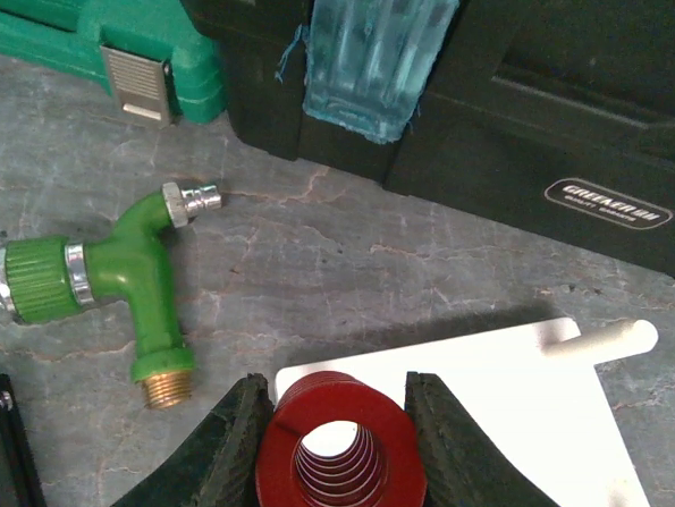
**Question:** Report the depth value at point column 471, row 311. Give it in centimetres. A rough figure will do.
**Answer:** Around 24 centimetres

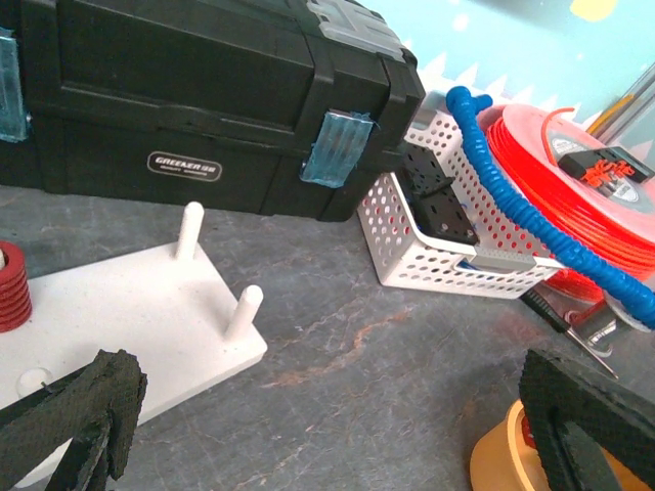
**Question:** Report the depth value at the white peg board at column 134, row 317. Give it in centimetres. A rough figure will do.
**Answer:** Around 28 centimetres

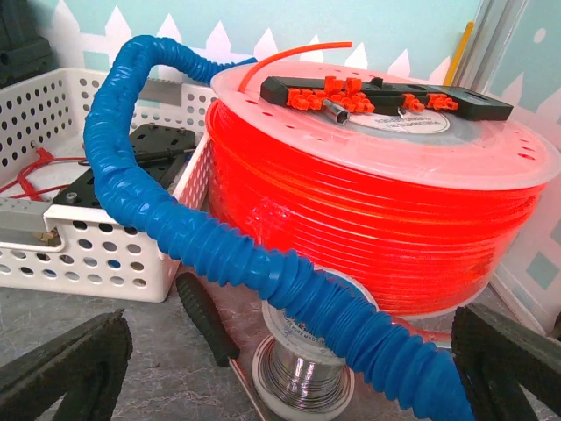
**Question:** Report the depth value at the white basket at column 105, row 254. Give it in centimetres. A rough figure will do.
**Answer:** Around 21 centimetres

